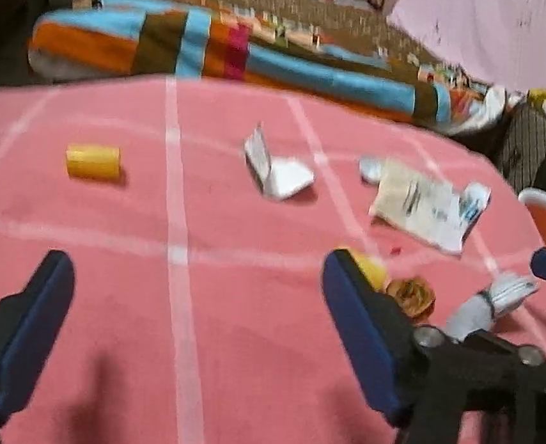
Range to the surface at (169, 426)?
roughly 116 millimetres
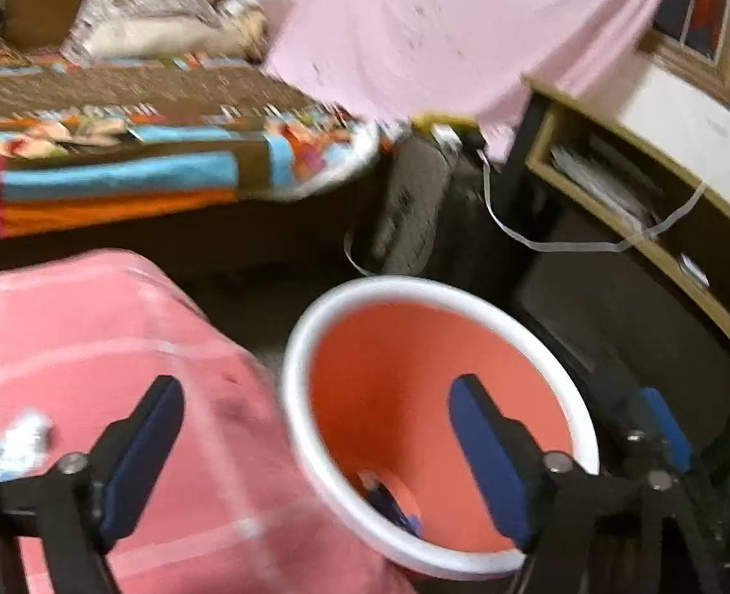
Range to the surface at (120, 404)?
roughly 143 millimetres
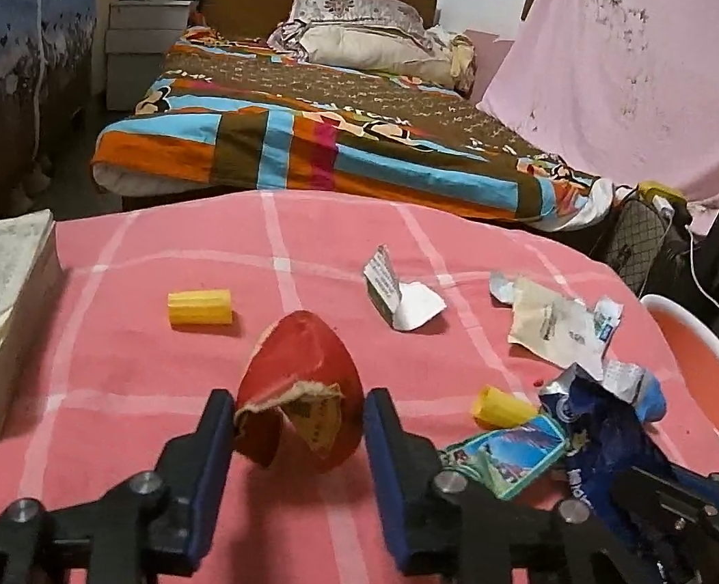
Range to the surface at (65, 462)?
roughly 107 millimetres
